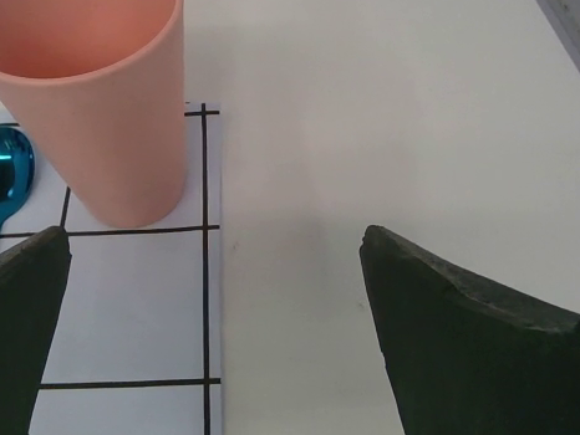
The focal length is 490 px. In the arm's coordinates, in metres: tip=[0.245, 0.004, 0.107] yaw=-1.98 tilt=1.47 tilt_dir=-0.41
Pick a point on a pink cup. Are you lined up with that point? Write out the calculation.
Pink cup: at (71, 31)
Spot straight below the gripper: (229, 334)
Offset right in the picture: about -0.069 m
Offset up in the picture: about 0.119 m
Picture right, in the arm's axes = (cos(yaw), sin(yaw)) = (cos(-1.98), sin(-1.98)) = (-0.398, -0.917)
Picture up, in the arm's axes = (-sin(yaw), cos(yaw)) = (0.917, -0.398)
Move = offset right * picture right + offset up * picture up = -0.069 * (-0.398, -0.917) + 0.119 * (0.917, -0.398) = (0.137, 0.016) m
Target = tip + move = (0.245, 0.004) + (0.137, 0.016) = (0.382, 0.020) m
Length of the move = sqrt(0.137^2 + 0.016^2) = 0.138 m
Lined up (within 0.02 m)? 0.138 >= 0.02, so no
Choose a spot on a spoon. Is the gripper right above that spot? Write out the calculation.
Spoon: at (1, 162)
Spot straight below the gripper: (229, 334)
Offset right in the picture: about -0.128 m
Offset up in the picture: about 0.095 m
Picture right, in the arm's axes = (cos(yaw), sin(yaw)) = (cos(-1.98), sin(-1.98)) = (-0.398, -0.917)
Picture up, in the arm's axes = (-sin(yaw), cos(yaw)) = (0.917, -0.398)
Move = offset right * picture right + offset up * picture up = -0.128 * (-0.398, -0.917) + 0.095 * (0.917, -0.398) = (0.138, 0.080) m
Target = tip + move = (0.245, 0.004) + (0.138, 0.080) = (0.383, 0.084) m
Length of the move = sqrt(0.138^2 + 0.080^2) = 0.160 m
Lined up (within 0.02 m)? 0.160 >= 0.02, so no
